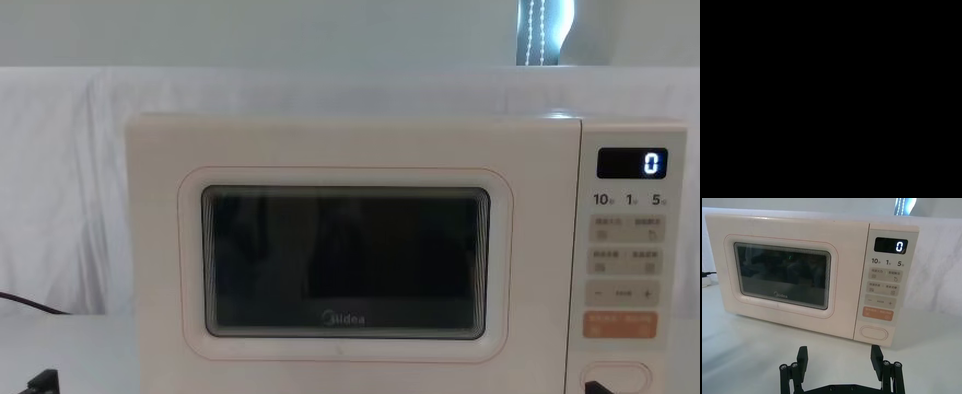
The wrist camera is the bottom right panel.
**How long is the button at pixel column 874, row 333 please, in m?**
Best guess, 0.059 m.

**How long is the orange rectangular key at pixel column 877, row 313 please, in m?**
Best guess, 0.059 m.

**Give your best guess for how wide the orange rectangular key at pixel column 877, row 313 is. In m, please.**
Best guess: 0.022 m.

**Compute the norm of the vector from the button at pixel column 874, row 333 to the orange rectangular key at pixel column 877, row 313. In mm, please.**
Estimated: 47 mm.

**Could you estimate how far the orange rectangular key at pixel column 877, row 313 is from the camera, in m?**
Around 0.322 m.

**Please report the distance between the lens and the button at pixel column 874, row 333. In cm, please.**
Close to 34.0 cm.

